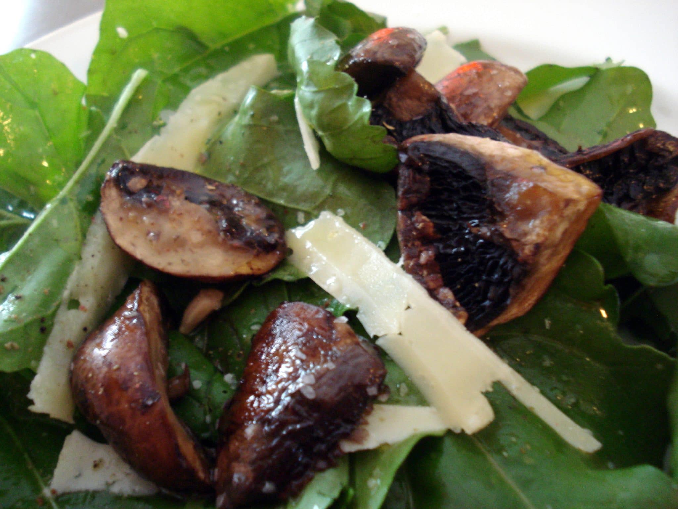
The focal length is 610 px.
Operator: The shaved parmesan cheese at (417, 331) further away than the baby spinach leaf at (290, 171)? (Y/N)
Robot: N
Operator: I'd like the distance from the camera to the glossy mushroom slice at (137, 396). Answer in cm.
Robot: 10.9cm
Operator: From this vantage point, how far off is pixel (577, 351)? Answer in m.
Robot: 0.124m
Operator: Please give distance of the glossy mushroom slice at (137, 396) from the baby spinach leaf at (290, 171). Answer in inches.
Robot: 2.4in
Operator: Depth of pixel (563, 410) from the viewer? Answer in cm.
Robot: 11.9cm
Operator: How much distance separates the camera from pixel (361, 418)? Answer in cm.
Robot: 11.1cm
